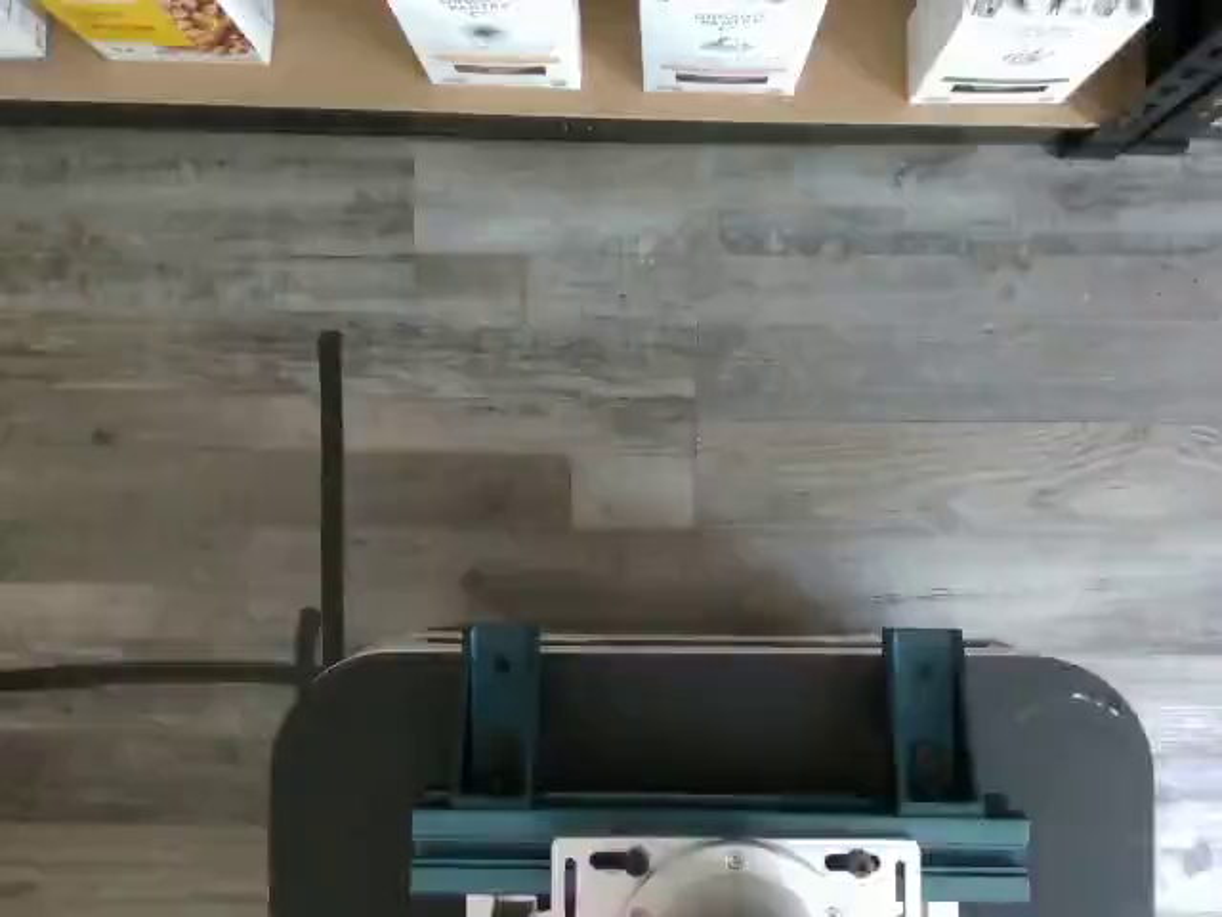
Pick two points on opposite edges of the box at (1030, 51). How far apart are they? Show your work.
True size ≈ 15.2 cm
Opposite edges: (909, 51), (1117, 51)
Apparent size = 1117 - 909 = 208 px
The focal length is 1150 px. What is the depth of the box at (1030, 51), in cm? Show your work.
Depth = focal length × true size / apparent size = 1150 × 15.2 / 208 = 84.0 cm
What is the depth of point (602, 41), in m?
0.93
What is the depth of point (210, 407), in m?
1.01
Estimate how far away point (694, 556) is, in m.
0.99
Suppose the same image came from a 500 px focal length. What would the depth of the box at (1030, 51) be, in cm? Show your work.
Depth = focal length × true size / apparent size = 500 × 15.2 / 208 = 36.5 cm
